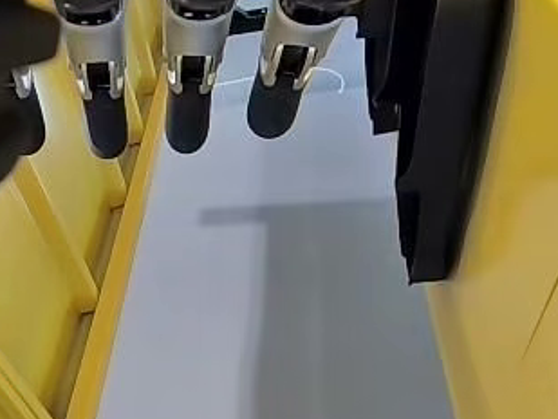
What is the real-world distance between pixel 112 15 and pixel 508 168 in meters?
0.271

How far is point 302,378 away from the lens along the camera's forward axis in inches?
37.63

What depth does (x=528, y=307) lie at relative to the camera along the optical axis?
349 millimetres

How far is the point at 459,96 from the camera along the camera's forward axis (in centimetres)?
36.8

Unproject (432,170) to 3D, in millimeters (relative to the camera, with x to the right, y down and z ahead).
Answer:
(96, -24, 403)

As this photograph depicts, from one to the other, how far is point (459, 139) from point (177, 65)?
0.250m

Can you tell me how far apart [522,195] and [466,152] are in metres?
0.059

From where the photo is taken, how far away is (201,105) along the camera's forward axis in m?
0.194

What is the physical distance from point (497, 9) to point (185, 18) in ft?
0.755

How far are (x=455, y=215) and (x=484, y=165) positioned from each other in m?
0.046

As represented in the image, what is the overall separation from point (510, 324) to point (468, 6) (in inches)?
7.32

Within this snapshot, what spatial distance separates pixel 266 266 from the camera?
3.687 ft

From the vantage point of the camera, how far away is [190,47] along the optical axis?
174 millimetres

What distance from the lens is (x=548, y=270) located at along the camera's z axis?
1.052 ft

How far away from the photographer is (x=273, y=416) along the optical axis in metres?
0.916

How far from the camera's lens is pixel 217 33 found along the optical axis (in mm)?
174

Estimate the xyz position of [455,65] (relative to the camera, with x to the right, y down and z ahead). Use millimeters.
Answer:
(95, -80, 355)

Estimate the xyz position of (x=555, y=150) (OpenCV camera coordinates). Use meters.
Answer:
(0.126, -0.027, 0.305)
